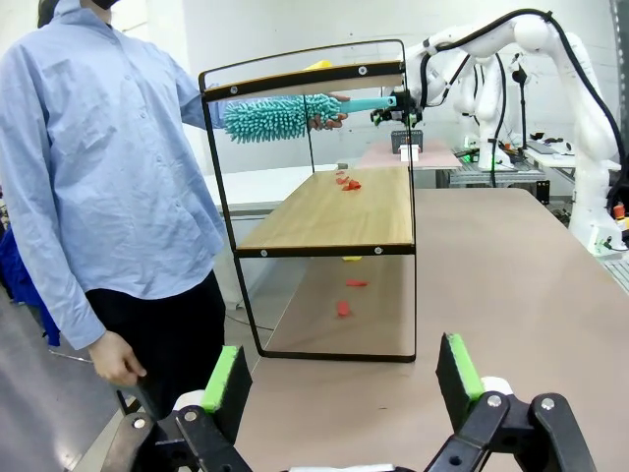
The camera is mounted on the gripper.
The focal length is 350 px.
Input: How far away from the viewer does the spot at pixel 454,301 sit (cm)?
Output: 51.5
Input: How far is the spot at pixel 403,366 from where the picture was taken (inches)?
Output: 16.1
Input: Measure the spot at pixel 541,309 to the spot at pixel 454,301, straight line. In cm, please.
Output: 13.7
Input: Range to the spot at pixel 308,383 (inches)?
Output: 16.0
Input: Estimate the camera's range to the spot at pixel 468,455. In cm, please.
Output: 7.5
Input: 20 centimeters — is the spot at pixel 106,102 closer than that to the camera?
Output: no
